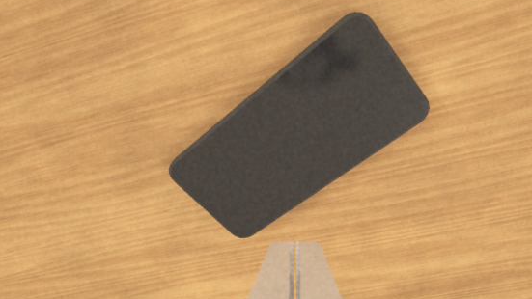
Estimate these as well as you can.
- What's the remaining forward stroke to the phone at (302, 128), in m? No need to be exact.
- In the pointing direction, the distance still to close between the jaws and the phone at (302, 128) is 0.10 m.
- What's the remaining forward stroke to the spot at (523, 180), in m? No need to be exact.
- In the pointing direction, the distance still to close between the jaws and the spot at (523, 180) is 0.11 m.
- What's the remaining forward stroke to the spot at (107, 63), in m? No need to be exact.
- In the pointing direction, the distance still to close between the jaws and the spot at (107, 63) is 0.11 m.
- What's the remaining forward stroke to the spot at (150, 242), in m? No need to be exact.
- In the pointing direction, the distance still to close between the jaws and the spot at (150, 242) is 0.11 m.
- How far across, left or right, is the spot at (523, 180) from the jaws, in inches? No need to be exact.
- To line the gripper up with the spot at (523, 180), it needs to move 6 in to the right.
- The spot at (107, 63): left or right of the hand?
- The spot at (107, 63) lies to the gripper's left.
